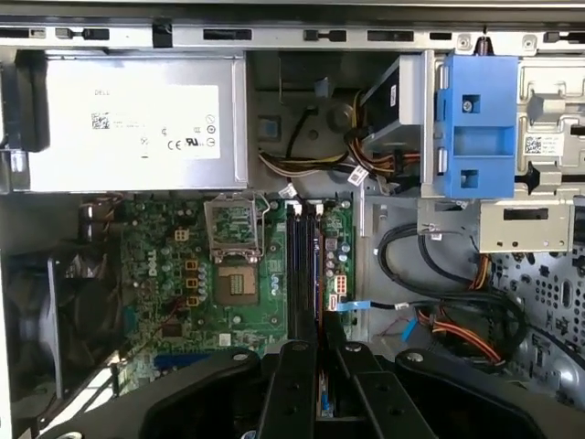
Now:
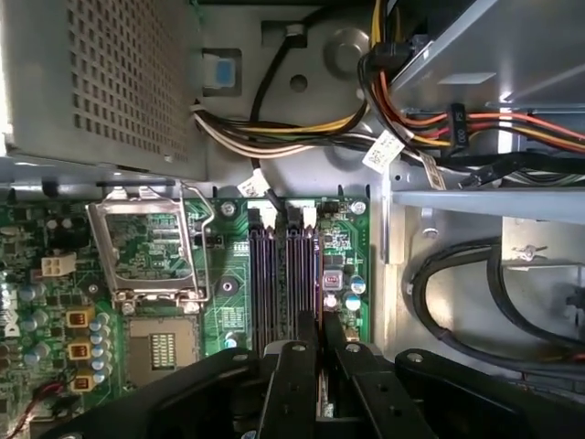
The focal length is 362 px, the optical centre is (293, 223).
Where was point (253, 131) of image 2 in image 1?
[288, 162]
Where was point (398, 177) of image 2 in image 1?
[368, 187]
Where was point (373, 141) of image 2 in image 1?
[353, 168]
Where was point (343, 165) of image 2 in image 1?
[337, 180]
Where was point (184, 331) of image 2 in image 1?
[248, 273]
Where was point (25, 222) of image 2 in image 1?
[162, 212]
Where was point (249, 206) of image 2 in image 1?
[286, 203]
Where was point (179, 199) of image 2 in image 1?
[253, 199]
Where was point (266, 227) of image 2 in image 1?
[296, 214]
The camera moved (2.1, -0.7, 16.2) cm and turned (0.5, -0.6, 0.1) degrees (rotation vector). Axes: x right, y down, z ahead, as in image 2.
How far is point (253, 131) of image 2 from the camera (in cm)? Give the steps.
Match in image 1: (288, 162)
Lens distortion: small
Corrected for the turn = (288, 162) rotated by (-0.5, 0.6, -0.1) degrees = (292, 165)
Disparity in x = 292 - 253 = 39 px
Pixels from centre = 292 - 293 = -1 px
Depth = (focal length × move right - pixels from centre × move ahead) / disparity = (362 × 2.1 - (-1) × 16.2) / 39 = (760.2 - (-16.2)) / 39 = 776.4 / 39 = 19.9 cm
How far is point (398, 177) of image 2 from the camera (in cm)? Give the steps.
Match in image 1: (368, 187)
Lens distortion: small
Corrected for the turn = (368, 187) rotated by (-0.5, 0.6, -0.1) degrees = (372, 190)
Disparity in x = 372 - 398 = -26 px
Pixels from centre = 372 - 293 = 79 px
Depth = (focal length × move right - pixels from centre × move ahead) / disparity = (362 × 2.1 - 79 × 16.2) / (-26) = (760.2 - 1279.8) / (-26) = -519.6 / (-26) = 20.0 cm
